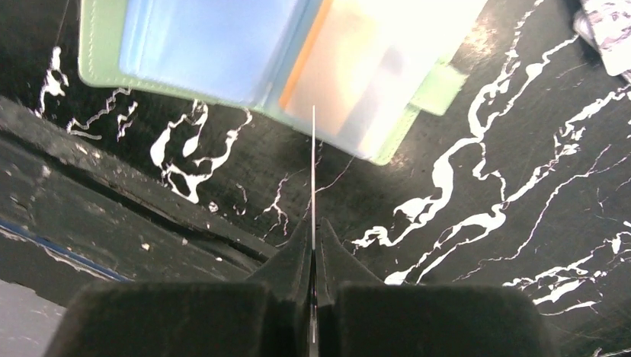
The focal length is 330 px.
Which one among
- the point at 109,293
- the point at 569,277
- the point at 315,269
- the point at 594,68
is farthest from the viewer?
the point at 569,277

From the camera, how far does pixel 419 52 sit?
15.4 cm

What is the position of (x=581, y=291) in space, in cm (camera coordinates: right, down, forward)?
(19.0, 8.1, 23.1)

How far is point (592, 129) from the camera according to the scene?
0.178m

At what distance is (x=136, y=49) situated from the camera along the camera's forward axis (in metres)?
0.128

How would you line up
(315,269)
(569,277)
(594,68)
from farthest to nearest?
(569,277) > (594,68) > (315,269)

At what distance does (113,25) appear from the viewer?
0.386 ft

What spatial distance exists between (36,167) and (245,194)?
0.447 feet

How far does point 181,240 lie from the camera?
0.232 meters

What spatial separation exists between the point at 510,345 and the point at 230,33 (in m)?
0.148

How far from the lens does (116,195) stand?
0.220 meters

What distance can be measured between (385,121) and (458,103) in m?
0.042

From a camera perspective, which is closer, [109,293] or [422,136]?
[109,293]

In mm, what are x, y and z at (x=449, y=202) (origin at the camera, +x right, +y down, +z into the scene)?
(83, 15, 203)

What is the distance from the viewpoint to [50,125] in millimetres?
194

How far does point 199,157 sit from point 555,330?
292mm

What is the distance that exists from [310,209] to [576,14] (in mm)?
168

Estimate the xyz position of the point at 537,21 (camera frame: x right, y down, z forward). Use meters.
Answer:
(0.106, -0.075, 0.156)

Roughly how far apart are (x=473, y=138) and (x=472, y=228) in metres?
0.063

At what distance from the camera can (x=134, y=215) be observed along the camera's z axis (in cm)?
22.5

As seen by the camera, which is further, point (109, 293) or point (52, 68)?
point (52, 68)

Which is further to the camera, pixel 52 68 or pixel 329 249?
pixel 52 68

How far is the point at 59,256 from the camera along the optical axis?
9.35 inches
